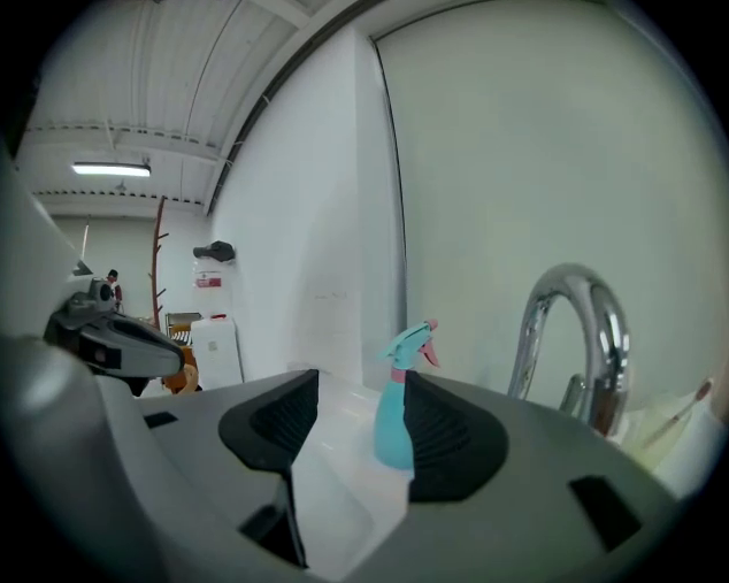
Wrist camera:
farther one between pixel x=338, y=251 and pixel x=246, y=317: Pixel x=246, y=317
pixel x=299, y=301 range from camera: 0.479 metres
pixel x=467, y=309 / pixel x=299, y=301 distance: 0.435 metres
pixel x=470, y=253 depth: 0.348 metres
